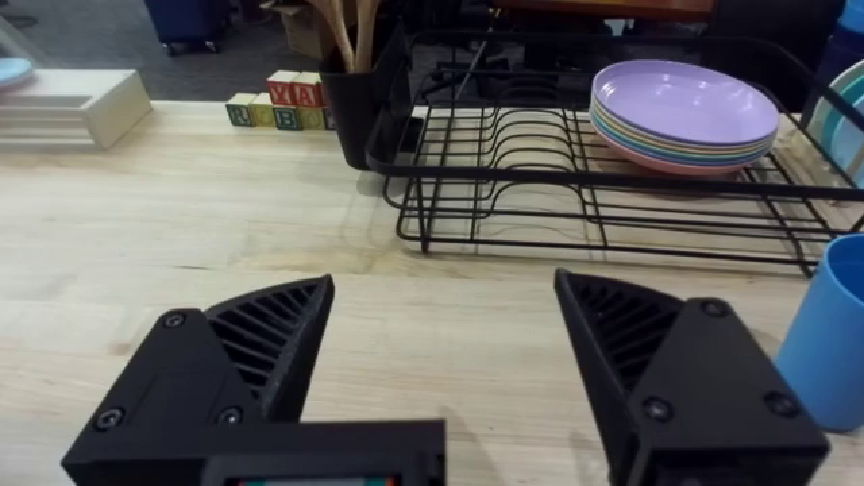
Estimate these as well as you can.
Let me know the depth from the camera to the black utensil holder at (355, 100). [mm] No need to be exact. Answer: 417 mm.
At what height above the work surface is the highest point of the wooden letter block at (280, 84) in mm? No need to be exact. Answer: 60 mm.
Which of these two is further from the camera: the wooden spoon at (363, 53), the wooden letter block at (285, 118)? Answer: The wooden letter block.
